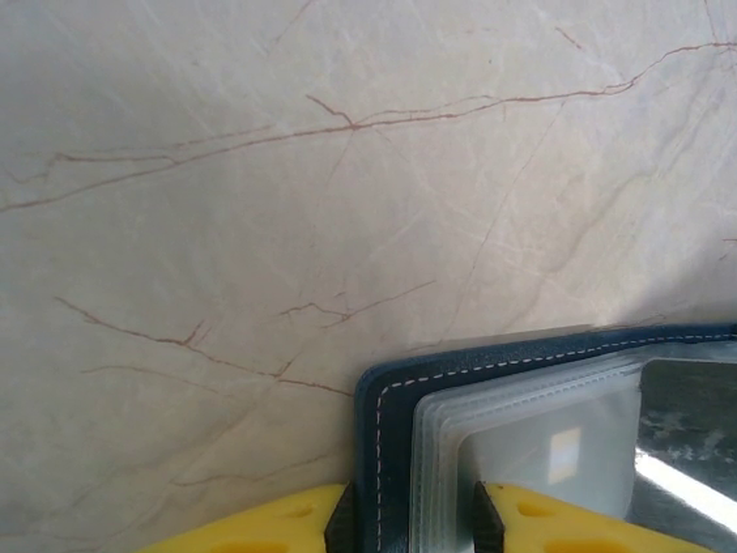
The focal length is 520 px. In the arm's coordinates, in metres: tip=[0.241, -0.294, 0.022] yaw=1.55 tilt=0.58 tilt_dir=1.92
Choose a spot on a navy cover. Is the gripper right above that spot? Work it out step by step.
Navy cover: pixel (386, 432)
Spot straight below the gripper: (415, 509)
Offset right in the picture ~ -0.005 m
Offset up in the picture ~ 0.016 m
Picture right, in the arm's axes = (cos(yaw), sin(yaw)) = (cos(1.55), sin(1.55)) = (0.021, 1.000)
Picture up, in the arm's axes = (-sin(yaw), cos(yaw)) = (-1.000, 0.021)
Move = offset right * picture right + offset up * picture up = -0.005 * (0.021, 1.000) + 0.016 * (-1.000, 0.021) = (-0.016, -0.005) m
New position = tip + move = (0.241, -0.294) + (-0.016, -0.005) = (0.225, -0.299) m
Distance to move = sqrt((-0.016)**2 + (-0.005)**2) = 0.017 m
Lined up (within 0.02 m)? 0.017 < 0.02, so yes
